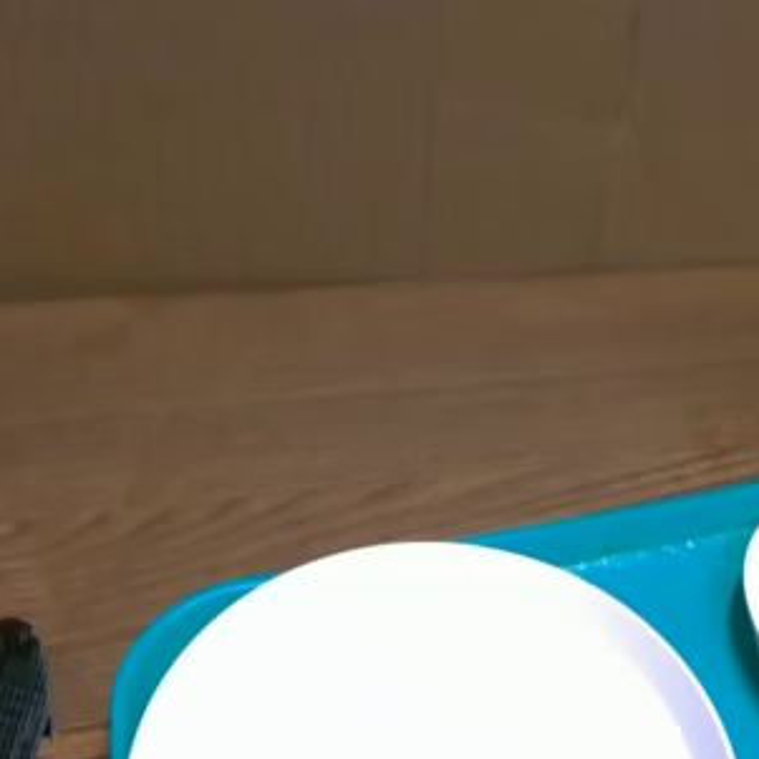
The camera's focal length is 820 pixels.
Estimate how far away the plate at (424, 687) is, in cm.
27.5
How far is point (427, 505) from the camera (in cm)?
39.6
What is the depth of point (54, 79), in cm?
50.7
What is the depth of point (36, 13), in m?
0.487
